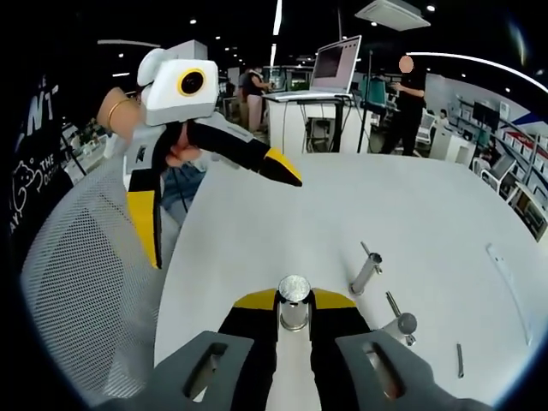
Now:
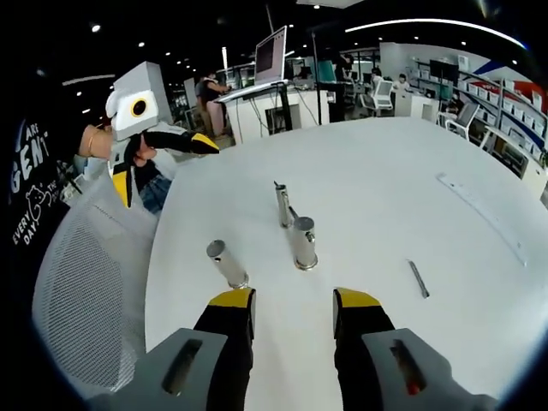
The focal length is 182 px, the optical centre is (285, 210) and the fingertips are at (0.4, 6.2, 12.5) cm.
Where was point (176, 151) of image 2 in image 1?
[230, 161]
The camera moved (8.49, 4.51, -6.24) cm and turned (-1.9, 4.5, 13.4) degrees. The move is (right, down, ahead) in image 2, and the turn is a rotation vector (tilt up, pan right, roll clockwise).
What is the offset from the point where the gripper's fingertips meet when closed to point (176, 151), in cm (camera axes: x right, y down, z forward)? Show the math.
Match in image 1: (230, 161)
Lens distortion: too large to triangulate
Depth by eye ≈ 23.7 cm
Right of the camera ≈ -16.9 cm
Down from the camera ≈ -9.1 cm
Offset = (right, down, depth) − fingertips = (-16.9, -9.1, 23.7) − (0.4, 6.2, 12.5) = (-17.3, -15.3, 11.2) cm
Would closing now pinch that exact spot? no
